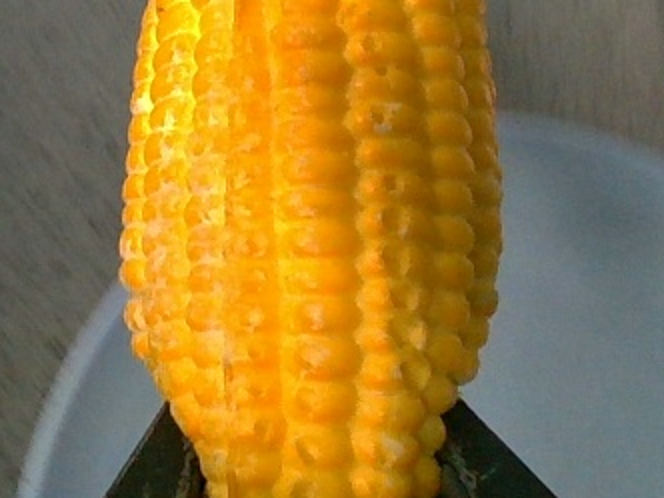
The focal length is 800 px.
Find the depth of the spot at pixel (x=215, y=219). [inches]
3.2 in
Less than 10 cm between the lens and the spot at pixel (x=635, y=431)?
No
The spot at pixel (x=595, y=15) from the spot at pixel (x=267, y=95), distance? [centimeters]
25.3 cm
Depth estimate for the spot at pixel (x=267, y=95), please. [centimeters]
8.3 cm
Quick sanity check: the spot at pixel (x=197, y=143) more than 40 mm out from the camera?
Yes
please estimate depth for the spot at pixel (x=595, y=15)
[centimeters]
30.2 cm
